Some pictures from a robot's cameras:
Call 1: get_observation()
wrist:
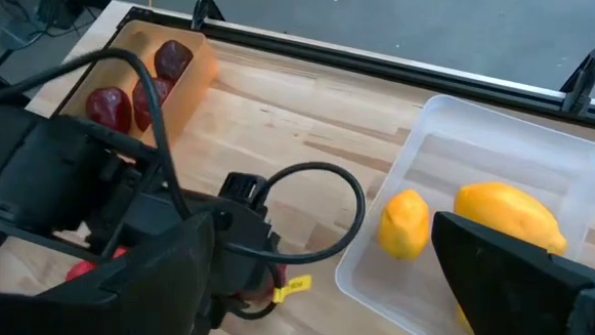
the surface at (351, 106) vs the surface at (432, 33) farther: The surface at (432, 33)
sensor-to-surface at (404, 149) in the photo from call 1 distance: 41 cm
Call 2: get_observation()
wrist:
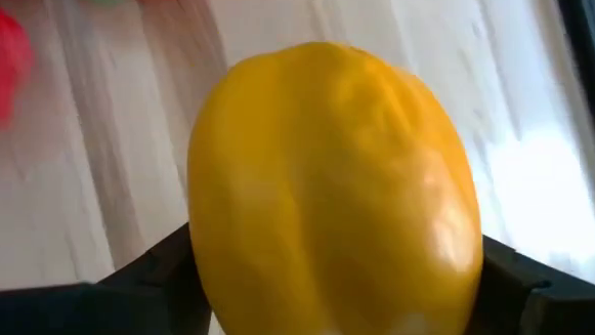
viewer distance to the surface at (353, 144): 7 cm
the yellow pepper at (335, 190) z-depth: 7 cm
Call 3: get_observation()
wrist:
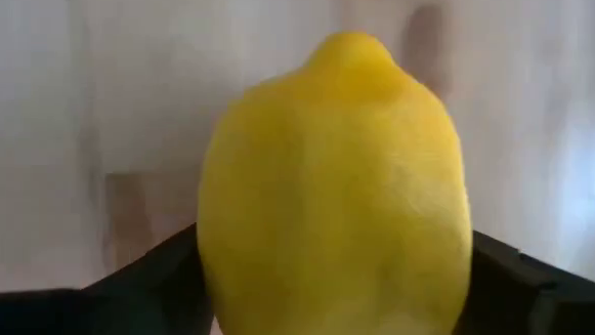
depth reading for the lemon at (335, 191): 6 cm
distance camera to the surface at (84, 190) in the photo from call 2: 18 cm
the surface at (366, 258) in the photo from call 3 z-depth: 7 cm
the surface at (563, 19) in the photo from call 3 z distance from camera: 13 cm
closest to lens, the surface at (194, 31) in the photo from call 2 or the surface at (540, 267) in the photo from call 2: The surface at (540, 267) in the photo from call 2
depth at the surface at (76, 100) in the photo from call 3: 11 cm
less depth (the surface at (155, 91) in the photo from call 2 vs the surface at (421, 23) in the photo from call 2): The surface at (155, 91) in the photo from call 2
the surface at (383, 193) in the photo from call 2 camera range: 6 cm
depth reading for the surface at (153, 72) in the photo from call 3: 11 cm
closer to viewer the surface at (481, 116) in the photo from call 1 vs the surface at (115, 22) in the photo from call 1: The surface at (481, 116) in the photo from call 1
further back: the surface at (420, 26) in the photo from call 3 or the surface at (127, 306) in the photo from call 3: The surface at (420, 26) in the photo from call 3
